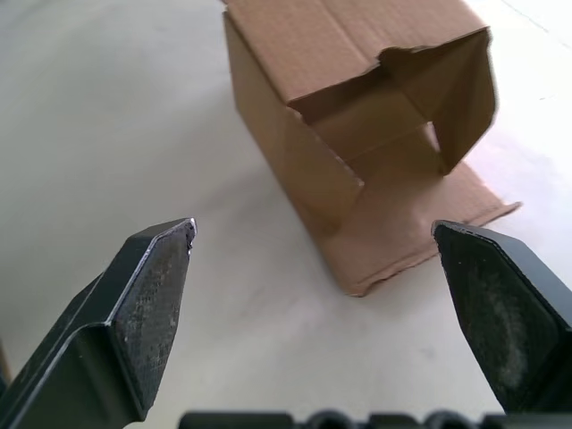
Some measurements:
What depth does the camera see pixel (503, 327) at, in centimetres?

7 cm

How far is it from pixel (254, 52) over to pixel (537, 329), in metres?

0.14 m

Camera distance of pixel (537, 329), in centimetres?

6 cm

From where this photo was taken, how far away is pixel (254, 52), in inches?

6 in

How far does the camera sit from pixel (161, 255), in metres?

0.08 m

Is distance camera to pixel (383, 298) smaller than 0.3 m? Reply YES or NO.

YES

